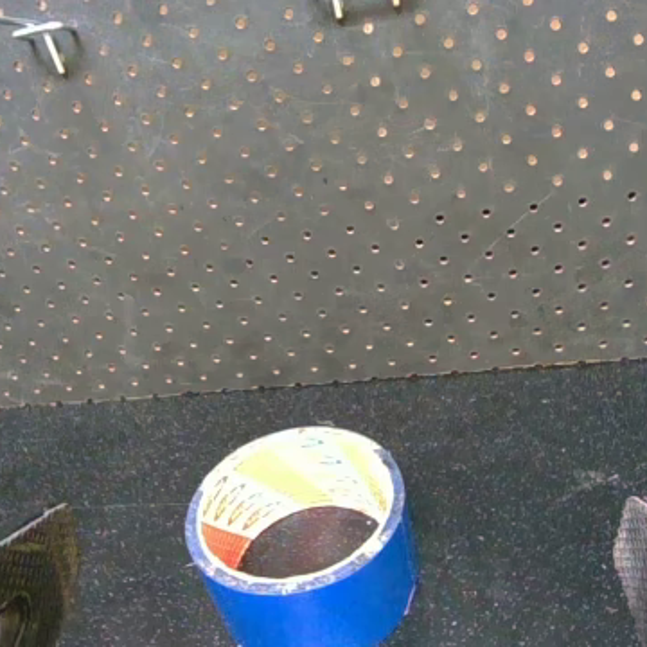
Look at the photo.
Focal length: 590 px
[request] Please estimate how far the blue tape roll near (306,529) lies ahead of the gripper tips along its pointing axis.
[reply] 14 cm
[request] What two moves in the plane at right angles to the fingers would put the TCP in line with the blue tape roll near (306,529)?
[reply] left: 2 cm, then down: 15 cm
